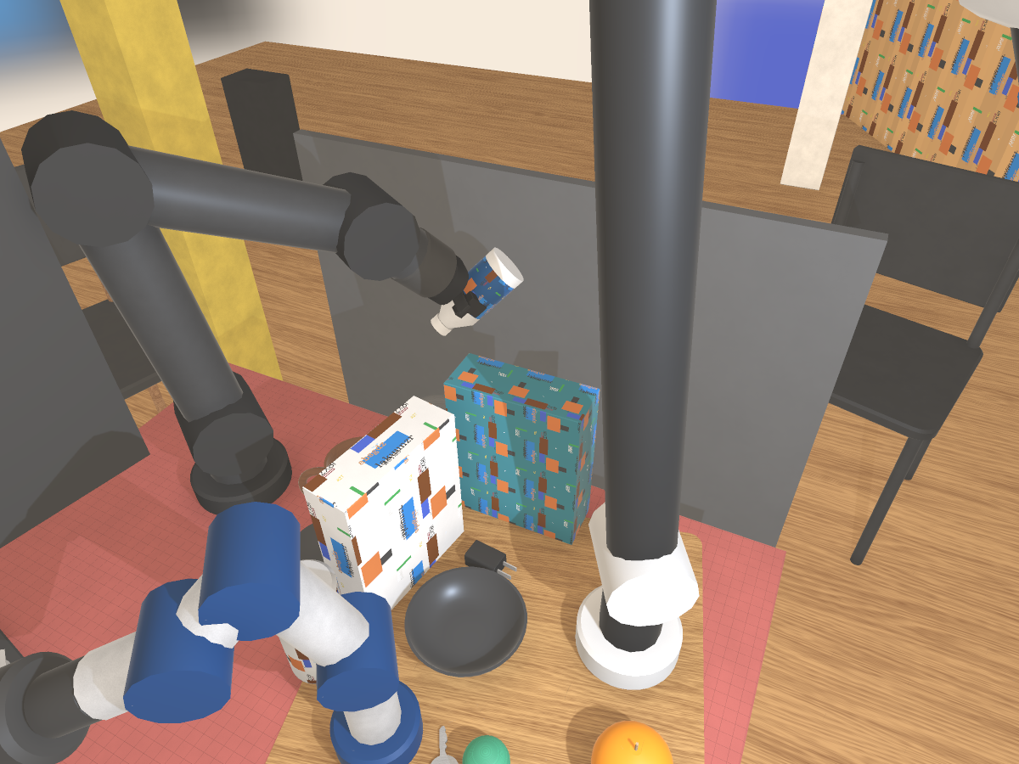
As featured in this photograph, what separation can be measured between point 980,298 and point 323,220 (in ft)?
5.135

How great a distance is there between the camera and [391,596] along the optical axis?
0.754m

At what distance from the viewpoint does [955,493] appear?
192.2 cm

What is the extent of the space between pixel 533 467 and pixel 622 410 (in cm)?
29.8

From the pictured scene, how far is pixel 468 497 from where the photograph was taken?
863 millimetres

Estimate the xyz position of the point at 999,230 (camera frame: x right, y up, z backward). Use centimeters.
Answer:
(107.5, 33.2, -152.9)

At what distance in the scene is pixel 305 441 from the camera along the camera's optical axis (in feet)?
3.196

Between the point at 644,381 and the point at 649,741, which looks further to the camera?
the point at 649,741

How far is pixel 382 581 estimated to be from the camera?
0.725 metres

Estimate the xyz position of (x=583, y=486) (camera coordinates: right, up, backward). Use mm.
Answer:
(86, -121, -804)

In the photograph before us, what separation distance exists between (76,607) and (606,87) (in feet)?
2.570

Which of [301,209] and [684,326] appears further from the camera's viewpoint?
[301,209]

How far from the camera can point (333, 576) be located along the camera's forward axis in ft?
2.155

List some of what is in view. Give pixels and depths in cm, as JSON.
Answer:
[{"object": "bottle", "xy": [486, 288], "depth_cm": 92.3}, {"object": "plug", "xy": [487, 558], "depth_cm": 79.0}]

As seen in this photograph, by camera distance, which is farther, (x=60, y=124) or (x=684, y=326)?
(x=60, y=124)

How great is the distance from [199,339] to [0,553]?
0.384m

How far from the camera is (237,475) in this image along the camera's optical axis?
859 millimetres

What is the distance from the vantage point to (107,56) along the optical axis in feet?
4.272
